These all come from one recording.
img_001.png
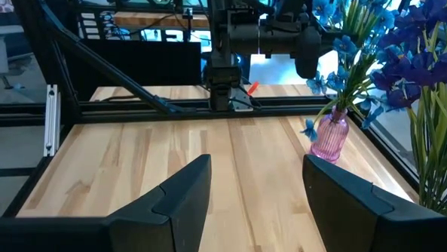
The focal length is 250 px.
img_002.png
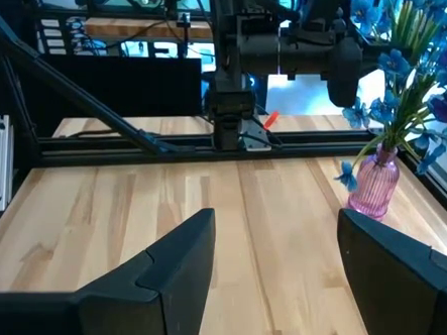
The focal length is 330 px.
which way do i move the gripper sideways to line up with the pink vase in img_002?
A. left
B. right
B
